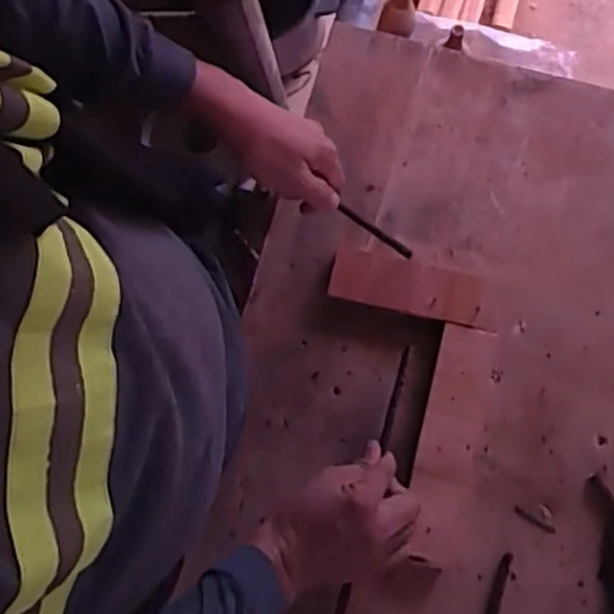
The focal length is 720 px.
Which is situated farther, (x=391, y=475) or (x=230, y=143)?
(x=391, y=475)

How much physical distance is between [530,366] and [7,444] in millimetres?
504

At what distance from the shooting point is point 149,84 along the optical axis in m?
0.480

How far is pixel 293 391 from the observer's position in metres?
0.692

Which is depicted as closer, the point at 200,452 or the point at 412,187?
the point at 200,452

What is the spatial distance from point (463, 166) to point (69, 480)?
1.679 feet

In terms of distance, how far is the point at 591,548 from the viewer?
653mm

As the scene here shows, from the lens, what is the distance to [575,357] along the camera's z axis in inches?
26.49

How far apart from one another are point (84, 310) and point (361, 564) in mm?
364

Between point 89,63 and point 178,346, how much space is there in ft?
0.648

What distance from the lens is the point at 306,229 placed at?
706 millimetres

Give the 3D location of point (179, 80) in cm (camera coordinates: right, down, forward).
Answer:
(-8.8, -15.8, 49.6)

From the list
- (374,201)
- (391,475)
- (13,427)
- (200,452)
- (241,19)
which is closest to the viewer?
(13,427)

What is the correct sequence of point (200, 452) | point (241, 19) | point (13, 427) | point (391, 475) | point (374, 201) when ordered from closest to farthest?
point (13, 427) < point (200, 452) < point (241, 19) < point (391, 475) < point (374, 201)

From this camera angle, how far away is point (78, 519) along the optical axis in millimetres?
313

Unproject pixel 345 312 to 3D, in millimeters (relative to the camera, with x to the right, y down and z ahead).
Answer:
(38, 3, 701)

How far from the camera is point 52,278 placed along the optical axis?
0.293m

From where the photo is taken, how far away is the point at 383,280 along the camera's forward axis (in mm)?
683

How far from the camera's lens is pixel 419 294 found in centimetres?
67.5

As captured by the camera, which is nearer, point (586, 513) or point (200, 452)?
point (200, 452)

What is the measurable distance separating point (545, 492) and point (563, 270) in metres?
0.203

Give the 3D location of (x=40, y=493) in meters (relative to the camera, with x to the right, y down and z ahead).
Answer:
(-0.097, 0.067, 0.297)

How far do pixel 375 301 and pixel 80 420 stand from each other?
1.324 ft
